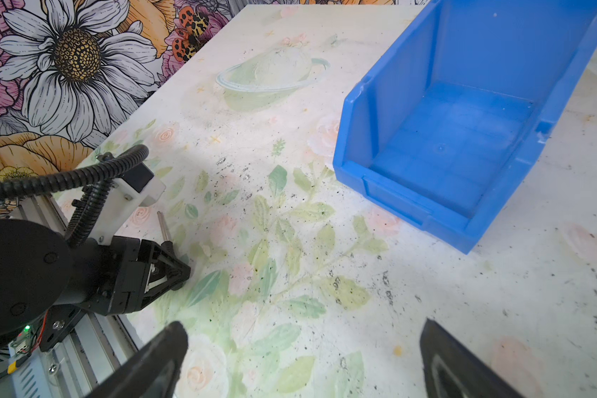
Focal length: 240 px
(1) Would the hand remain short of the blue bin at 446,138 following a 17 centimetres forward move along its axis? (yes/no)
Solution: Yes
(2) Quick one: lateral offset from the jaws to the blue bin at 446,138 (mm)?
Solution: About 190 millimetres to the right.
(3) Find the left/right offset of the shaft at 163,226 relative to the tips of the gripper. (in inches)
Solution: Maybe 8.5 inches to the left.
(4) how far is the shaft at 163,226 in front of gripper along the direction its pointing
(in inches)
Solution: Approx. 10.1 inches.
